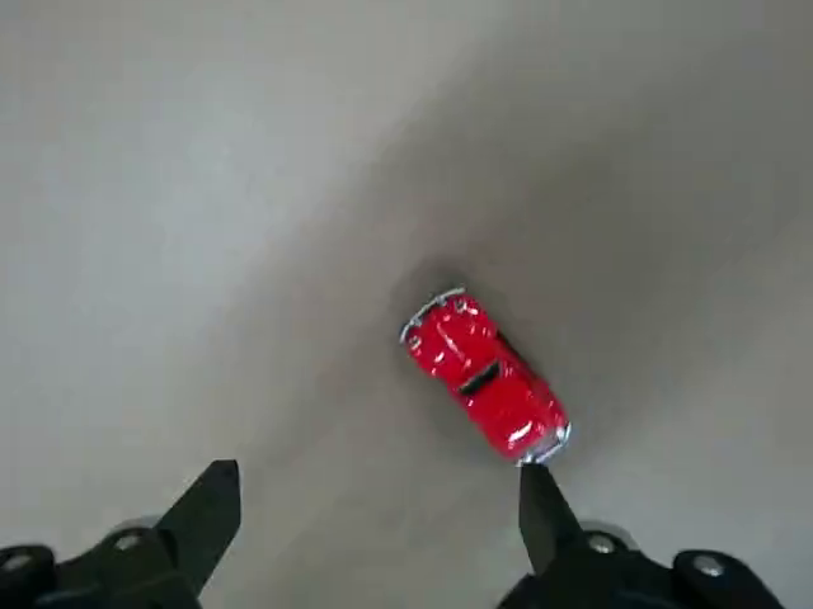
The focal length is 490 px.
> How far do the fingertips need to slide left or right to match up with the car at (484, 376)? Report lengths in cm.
My estimate is 4.5 cm to the right.
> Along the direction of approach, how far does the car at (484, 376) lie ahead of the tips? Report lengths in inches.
Estimated 3.9 in.
